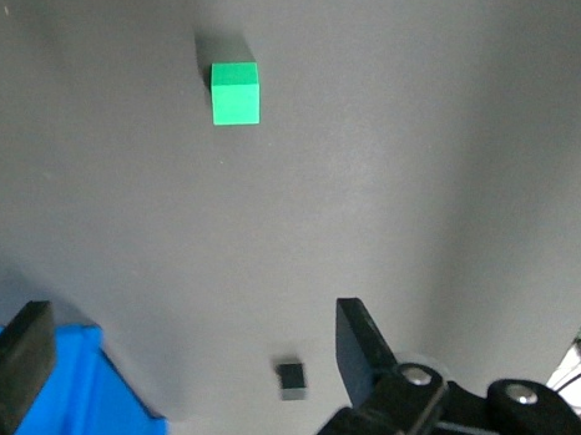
Find a green cube and give the pixel.
(235, 91)
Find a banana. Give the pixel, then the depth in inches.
No banana in view, so I can't say.
